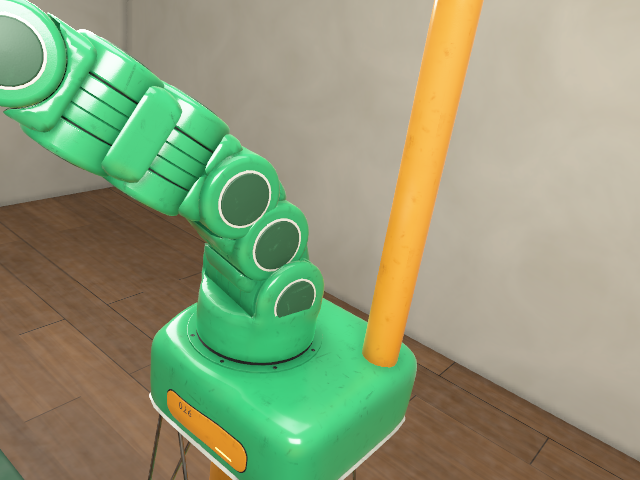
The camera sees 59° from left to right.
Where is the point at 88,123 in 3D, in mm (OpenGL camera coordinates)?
(-210, 106, -509)

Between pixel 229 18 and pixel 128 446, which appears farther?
pixel 229 18

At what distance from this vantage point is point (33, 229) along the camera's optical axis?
2877mm

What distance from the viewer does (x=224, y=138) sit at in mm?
587

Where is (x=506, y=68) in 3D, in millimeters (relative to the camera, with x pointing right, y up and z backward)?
(638, 587, -1917)

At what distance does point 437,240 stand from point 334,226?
52.8 centimetres

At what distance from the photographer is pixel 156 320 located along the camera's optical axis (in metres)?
2.298

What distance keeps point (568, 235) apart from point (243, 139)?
5.314 ft

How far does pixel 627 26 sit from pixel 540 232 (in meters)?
0.696

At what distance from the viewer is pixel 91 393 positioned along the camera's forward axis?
186.6 cm

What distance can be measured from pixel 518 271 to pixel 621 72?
0.744 m

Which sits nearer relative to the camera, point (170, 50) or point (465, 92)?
point (465, 92)

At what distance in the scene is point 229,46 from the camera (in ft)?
9.012

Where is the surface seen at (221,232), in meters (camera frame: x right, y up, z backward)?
(-0.109, 0.008, -0.619)

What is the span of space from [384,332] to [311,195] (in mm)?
1911

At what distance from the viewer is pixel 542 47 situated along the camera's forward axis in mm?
1828

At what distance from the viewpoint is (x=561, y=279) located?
6.446 ft

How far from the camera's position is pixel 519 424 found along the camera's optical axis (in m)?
2.027

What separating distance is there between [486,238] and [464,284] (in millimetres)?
218

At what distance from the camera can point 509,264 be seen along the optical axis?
2076 millimetres

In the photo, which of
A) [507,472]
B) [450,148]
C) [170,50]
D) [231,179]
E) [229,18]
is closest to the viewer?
[231,179]

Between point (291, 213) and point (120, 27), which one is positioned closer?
point (291, 213)

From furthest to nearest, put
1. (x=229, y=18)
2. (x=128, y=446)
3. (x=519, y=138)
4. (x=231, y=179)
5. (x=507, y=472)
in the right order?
1. (x=229, y=18)
2. (x=519, y=138)
3. (x=507, y=472)
4. (x=128, y=446)
5. (x=231, y=179)
